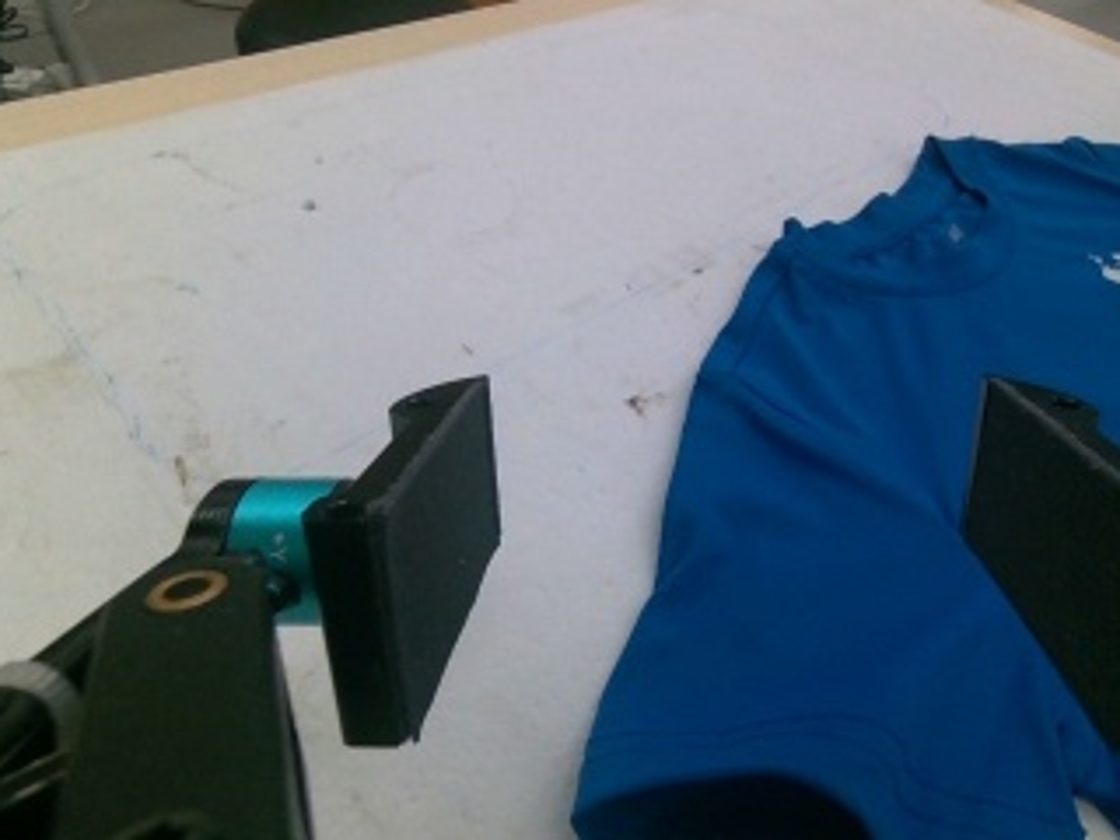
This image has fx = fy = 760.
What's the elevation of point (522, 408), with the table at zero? approx. 0.0 cm
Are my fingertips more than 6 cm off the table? yes
